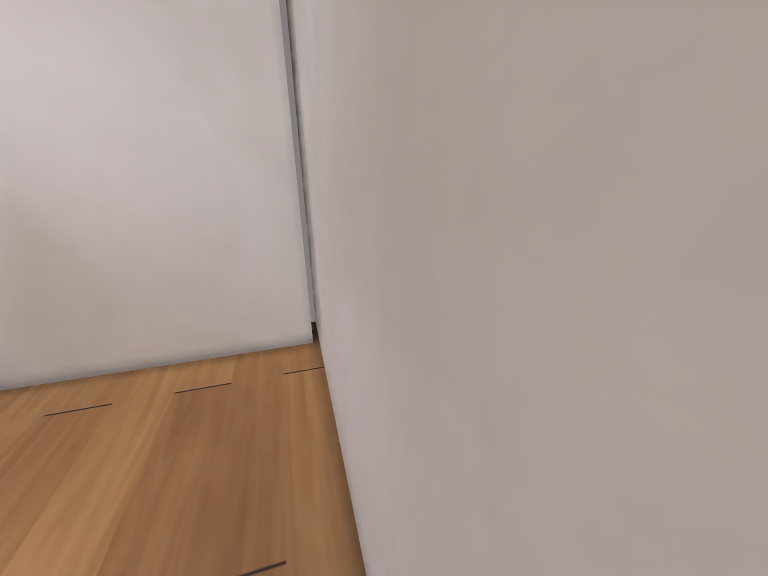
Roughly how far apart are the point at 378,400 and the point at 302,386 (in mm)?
628

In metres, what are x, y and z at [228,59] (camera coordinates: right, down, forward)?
(-0.325, -0.478, 0.666)

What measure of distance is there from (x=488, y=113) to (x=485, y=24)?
0.020 m

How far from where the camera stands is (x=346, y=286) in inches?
13.16

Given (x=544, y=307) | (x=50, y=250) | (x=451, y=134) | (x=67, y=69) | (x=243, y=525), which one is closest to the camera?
(x=544, y=307)

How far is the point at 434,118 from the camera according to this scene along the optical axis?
106mm

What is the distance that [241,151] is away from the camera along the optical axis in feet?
2.419

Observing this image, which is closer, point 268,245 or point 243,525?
point 243,525

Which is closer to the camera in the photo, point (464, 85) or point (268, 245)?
point (464, 85)

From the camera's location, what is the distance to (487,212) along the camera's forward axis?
8.4 cm

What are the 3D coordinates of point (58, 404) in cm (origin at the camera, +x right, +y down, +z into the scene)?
(-76.8, 27.5, 75.2)

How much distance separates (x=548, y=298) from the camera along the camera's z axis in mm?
67

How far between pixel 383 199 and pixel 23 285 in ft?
3.222

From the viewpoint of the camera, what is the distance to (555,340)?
0.066 meters

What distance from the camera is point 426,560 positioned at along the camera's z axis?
0.170 meters

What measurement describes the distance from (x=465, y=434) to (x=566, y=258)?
0.075 metres

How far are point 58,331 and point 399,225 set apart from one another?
1.025 meters

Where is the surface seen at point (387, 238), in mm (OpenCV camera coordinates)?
(2, -27, 173)

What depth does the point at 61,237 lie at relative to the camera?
0.705 meters

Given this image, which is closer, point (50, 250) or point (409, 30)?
point (409, 30)

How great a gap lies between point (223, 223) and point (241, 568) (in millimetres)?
680

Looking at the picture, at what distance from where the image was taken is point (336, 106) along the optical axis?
275 mm

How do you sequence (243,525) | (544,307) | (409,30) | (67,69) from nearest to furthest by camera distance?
(544,307)
(409,30)
(243,525)
(67,69)
